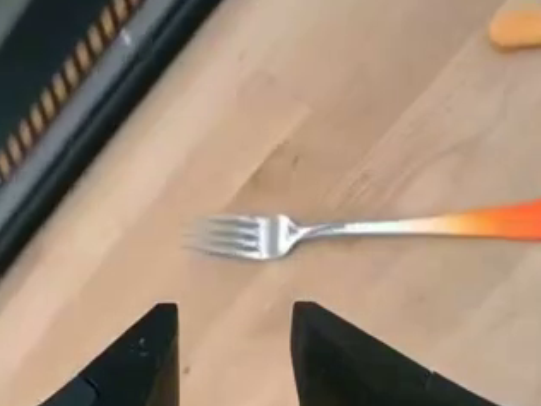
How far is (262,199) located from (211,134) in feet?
0.205

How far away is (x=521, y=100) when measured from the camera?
0.956 ft

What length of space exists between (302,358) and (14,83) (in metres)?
2.017

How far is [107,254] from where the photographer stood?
1.217ft

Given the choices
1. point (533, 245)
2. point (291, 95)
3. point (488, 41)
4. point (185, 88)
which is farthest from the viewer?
point (185, 88)

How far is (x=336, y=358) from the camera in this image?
8.1 cm

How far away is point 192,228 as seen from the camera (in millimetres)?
349

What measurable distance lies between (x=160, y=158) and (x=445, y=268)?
0.196m

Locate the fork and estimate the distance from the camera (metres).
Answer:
[394,230], 0.294 metres

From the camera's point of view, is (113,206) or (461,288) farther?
(113,206)

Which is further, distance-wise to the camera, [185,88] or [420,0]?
[185,88]

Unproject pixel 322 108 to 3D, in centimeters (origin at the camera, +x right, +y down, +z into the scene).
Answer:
(2.9, -5.4, 33.5)

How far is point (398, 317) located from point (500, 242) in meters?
0.058

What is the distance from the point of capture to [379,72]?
328mm

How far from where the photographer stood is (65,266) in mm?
384

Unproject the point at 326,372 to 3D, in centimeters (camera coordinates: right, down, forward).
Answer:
(0.8, 2.6, 8.5)

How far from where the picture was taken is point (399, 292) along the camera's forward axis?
0.285m

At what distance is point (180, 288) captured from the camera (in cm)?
33.9
